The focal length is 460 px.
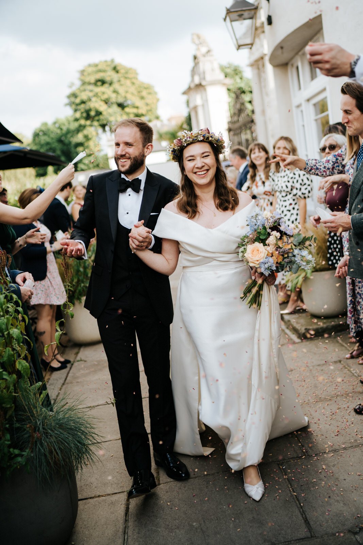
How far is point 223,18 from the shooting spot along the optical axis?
796cm

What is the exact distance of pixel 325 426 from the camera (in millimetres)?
3498

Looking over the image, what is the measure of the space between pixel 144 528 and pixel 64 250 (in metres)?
1.74

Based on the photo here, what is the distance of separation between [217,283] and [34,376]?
133 cm

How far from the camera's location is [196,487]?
9.96 feet

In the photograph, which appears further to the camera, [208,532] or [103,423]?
[103,423]

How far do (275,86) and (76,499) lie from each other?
9.12 metres

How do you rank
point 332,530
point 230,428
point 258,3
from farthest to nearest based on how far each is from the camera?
point 258,3
point 230,428
point 332,530

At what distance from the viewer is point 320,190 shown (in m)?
4.29

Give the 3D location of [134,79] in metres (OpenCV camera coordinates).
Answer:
(-4.58, -18.77, 45.25)

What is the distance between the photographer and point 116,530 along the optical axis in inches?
108

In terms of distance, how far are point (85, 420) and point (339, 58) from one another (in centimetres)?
222

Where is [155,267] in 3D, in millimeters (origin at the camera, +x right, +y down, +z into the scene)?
(-170, -35, 3082)

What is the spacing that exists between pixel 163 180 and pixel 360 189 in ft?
4.57

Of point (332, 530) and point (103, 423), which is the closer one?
point (332, 530)

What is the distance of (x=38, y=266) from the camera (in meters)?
5.49

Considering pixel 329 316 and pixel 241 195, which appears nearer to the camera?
pixel 241 195

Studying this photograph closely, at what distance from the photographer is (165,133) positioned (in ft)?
151

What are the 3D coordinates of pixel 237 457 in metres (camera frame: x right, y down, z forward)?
(0.36, 1.19, 2.99)

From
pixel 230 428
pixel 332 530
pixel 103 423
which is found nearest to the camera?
pixel 332 530

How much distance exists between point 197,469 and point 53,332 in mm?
3308

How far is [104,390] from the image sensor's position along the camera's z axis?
15.9 ft

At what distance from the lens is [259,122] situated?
39.8 ft
